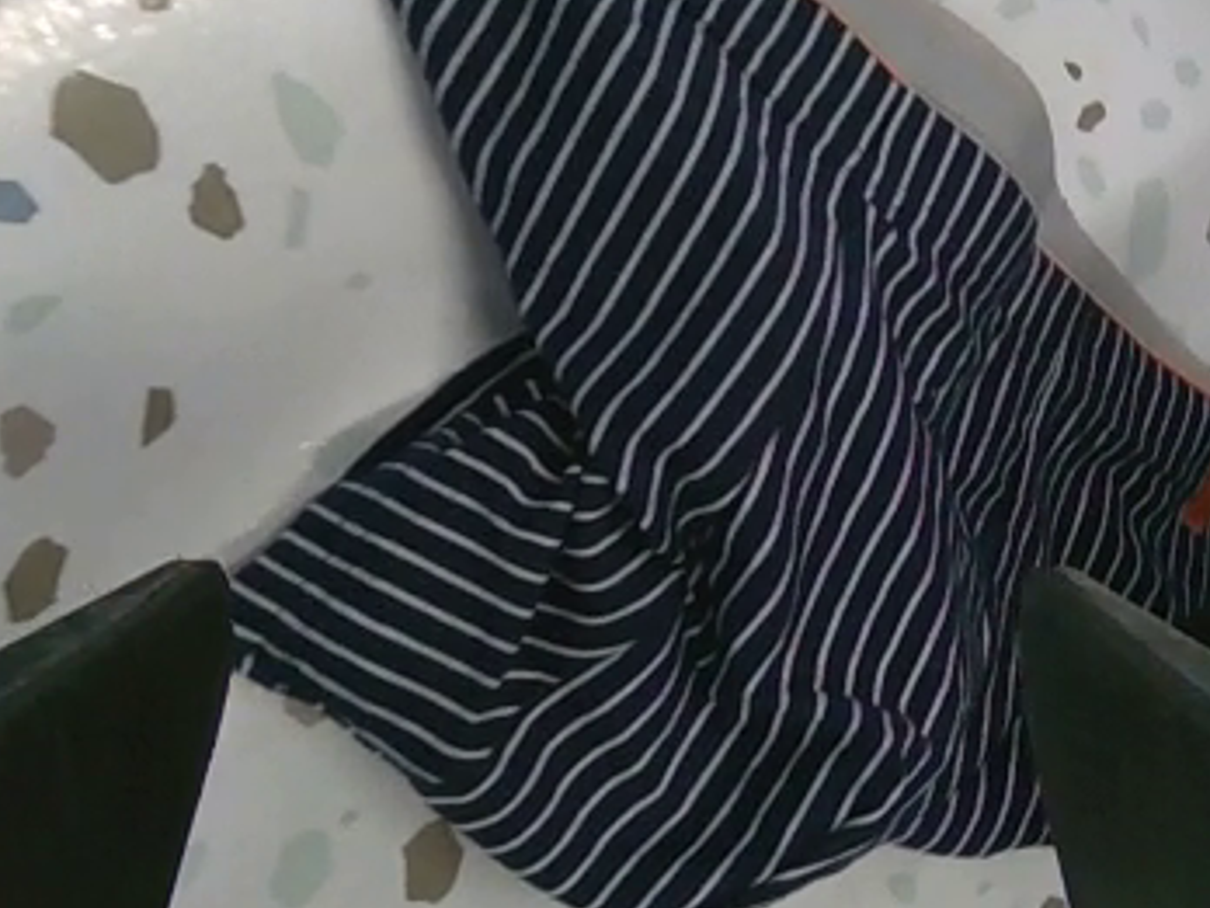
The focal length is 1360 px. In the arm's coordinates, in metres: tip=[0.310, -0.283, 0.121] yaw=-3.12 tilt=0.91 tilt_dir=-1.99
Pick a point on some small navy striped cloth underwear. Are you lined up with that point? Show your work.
Small navy striped cloth underwear: pixel (662, 600)
Where the gripper would land if it went straight down: (373, 492)
Gap right in the image ≈ 0.048 m
Gap up in the image ≈ -0.021 m
Image right, in the arm's axes = (cos(yaw), sin(yaw)) = (cos(-3.12), sin(-3.12)) = (-1.000, -0.022)
Image up, in the arm's axes = (-sin(yaw), cos(yaw)) = (0.022, -1.000)
Move = gap right × image right + gap up × image up = 0.048 × (-1.000, -0.022) + (-0.021) × (0.022, -1.000) = (-0.048, 0.020) m
Goal = tip + move = (0.310, -0.283) + (-0.048, 0.020) = (0.262, -0.263) m
Distance to move = √((-0.048)² + 0.020²) = 0.052 m
Lined up (within 0.02 m)? 0.052 ≥ 0.02, so no
